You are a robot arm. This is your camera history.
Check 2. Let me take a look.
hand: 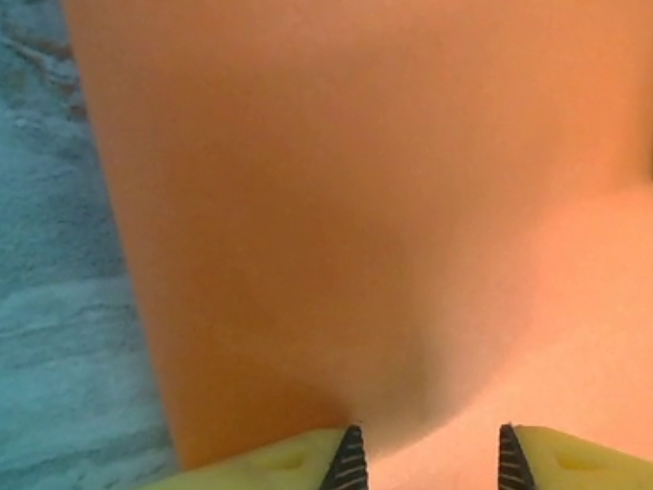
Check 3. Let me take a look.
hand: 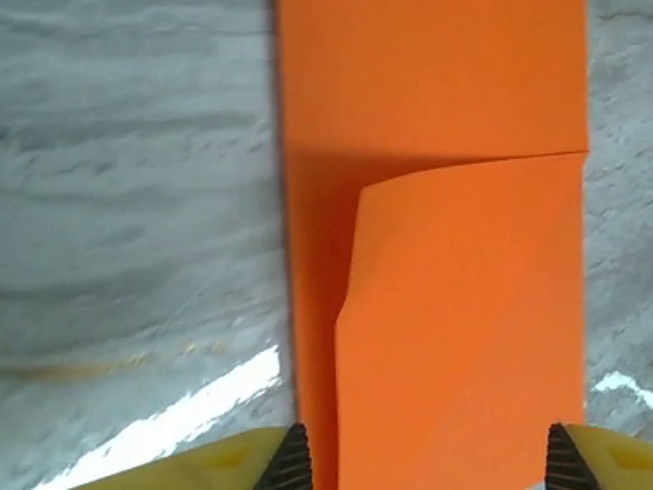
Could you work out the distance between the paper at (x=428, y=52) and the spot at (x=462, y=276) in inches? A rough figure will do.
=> 2
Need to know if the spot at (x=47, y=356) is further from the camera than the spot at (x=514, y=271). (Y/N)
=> N
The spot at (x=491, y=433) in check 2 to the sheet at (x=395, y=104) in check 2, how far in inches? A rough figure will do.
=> 2
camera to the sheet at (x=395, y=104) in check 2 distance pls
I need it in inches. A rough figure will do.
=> 3
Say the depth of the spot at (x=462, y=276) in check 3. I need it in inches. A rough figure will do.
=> 6
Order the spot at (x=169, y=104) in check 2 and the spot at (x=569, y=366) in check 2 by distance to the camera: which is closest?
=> spot at (x=169, y=104) in check 2
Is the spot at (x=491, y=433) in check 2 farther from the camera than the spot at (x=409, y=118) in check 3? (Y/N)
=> N
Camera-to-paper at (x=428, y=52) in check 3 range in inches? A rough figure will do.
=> 6
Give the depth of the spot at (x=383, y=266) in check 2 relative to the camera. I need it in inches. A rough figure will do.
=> 3
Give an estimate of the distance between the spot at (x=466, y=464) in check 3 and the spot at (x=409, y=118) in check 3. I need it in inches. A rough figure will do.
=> 4
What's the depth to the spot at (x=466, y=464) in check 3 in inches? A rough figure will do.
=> 7
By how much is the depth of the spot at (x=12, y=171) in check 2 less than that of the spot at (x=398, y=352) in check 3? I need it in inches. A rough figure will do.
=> 4
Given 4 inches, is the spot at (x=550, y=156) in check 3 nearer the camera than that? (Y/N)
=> N
